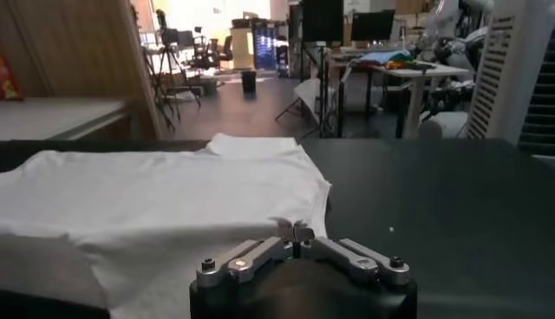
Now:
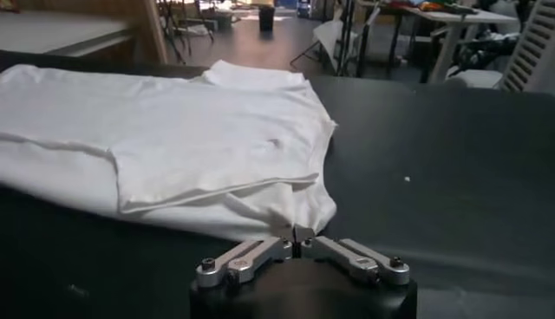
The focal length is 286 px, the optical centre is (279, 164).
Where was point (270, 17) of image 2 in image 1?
[252, 80]
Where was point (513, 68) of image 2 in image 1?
[475, 112]
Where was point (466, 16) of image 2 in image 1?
[427, 71]
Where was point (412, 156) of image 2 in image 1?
[393, 208]
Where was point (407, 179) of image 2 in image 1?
[391, 229]
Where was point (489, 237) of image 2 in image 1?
[466, 276]
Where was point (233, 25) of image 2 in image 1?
[218, 89]
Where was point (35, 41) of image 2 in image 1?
[41, 127]
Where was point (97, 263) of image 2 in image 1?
out of view
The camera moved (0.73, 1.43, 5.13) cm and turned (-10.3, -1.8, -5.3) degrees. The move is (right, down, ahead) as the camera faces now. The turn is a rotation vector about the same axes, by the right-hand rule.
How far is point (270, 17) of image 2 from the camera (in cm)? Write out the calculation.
In image 1: (252, 80)
Lens distortion: small
Corrected for the turn = (252, 80) rotated by (10.3, 1.8, 5.3) degrees = (270, 19)
Parallax in y = 19 - 17 = 2 px, too small to triangulate
Depth ~ 486.2 cm
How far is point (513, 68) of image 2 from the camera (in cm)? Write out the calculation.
In image 1: (475, 112)
Lens distortion: small
Corrected for the turn = (475, 112) rotated by (10.3, 1.8, 5.3) degrees = (505, 75)
Parallax in x = 505 - 513 = -8 px, too small to triangulate
Depth ~ 109.2 cm
